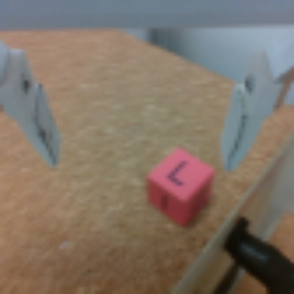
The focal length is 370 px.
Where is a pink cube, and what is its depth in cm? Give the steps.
Pixel: (180, 187)
Endpoints: (159, 208), (201, 166)
Size in pixels = sqrt((201 - 159)^2 + (208 - 166)^2) = 59 px
Real size ≈ 4.1 cm
Depth = focal length * real size / size in pixels = 370 * 4.1 / 59 = 25.7 cm
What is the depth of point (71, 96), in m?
0.36
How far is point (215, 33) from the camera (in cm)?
51.2
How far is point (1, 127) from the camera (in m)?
0.33
